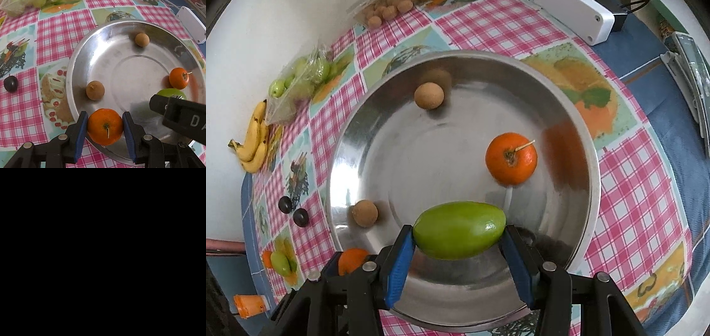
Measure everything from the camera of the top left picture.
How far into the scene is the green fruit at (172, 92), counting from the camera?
The green fruit at (172, 92) sits about 14.0 cm away.
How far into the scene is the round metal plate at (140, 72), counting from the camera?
The round metal plate at (140, 72) sits about 19.2 cm away.
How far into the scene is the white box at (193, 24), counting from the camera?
The white box at (193, 24) sits about 23.1 cm away.
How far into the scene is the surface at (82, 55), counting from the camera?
The surface at (82, 55) sits about 16.6 cm away.
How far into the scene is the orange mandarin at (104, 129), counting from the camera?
The orange mandarin at (104, 129) sits about 10.4 cm away.
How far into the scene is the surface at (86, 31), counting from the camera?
The surface at (86, 31) sits about 21.5 cm away.
